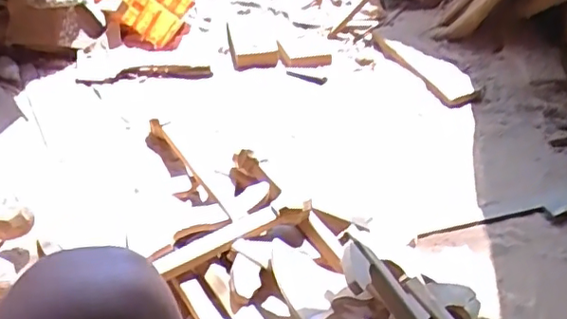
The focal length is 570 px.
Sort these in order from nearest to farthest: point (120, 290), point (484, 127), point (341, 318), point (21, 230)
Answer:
point (120, 290) → point (341, 318) → point (21, 230) → point (484, 127)

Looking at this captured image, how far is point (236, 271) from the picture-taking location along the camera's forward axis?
80.5 centimetres

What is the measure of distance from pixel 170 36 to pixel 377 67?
19.18 inches

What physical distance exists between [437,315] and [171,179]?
47.4cm

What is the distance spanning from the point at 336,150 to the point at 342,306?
2.295ft

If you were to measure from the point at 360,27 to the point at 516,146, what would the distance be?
482 millimetres

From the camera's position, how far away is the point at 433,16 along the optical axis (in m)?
1.431

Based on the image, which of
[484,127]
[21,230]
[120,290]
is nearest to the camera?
[120,290]

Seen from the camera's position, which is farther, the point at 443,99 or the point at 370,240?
the point at 443,99

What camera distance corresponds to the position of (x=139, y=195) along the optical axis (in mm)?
998

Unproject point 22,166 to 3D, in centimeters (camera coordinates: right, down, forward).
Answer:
(-49.3, 1.3, 106.9)

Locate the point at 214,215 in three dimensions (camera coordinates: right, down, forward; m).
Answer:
(-0.108, 0.087, 0.890)

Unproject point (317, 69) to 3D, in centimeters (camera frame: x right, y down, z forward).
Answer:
(7.7, -20.5, 129.7)

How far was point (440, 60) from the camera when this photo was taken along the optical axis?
4.271 feet

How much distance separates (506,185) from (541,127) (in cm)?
22.2

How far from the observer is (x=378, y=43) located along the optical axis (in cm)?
133.6

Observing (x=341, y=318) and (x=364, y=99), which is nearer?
(x=341, y=318)

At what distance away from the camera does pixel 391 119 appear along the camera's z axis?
1337 millimetres

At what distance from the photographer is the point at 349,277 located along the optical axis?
0.672 metres

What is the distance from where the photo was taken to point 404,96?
1.304 meters

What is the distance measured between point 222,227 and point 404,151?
0.665m

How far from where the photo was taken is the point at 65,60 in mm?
1205

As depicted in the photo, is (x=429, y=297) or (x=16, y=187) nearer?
(x=429, y=297)
